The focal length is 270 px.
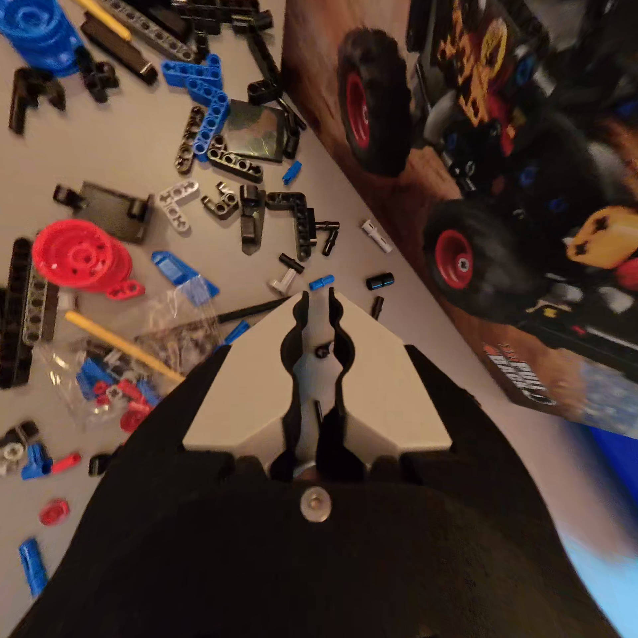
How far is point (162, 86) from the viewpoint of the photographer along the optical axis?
15.2cm

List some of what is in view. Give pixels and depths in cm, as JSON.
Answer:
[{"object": "grey table", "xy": [120, 148], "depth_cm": 14.5}, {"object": "small blue pin", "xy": [321, 282], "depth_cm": 16.0}, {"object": "box", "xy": [483, 172], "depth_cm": 10.1}, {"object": "yellow axle", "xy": [120, 345], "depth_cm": 13.5}, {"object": "red wheel", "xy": [79, 255], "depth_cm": 12.7}]

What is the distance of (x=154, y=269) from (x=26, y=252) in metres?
0.054

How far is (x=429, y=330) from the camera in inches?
6.98

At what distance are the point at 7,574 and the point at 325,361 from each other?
181 mm

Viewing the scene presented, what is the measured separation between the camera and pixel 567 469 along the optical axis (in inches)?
7.57

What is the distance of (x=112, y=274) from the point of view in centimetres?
12.8

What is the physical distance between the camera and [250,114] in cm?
15.8

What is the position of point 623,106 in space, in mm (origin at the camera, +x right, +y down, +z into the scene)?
(74, -52, 65)

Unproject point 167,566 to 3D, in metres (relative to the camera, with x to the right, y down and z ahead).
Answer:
(-0.024, 0.039, 0.042)

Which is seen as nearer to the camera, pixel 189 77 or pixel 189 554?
pixel 189 554

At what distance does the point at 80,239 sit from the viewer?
0.127 meters

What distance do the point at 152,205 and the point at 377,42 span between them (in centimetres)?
12.8

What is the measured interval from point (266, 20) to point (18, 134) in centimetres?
14.7

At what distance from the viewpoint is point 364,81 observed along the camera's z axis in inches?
4.61

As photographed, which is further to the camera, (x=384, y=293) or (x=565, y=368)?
(x=384, y=293)

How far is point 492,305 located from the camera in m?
0.140

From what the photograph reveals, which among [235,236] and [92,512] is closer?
[92,512]
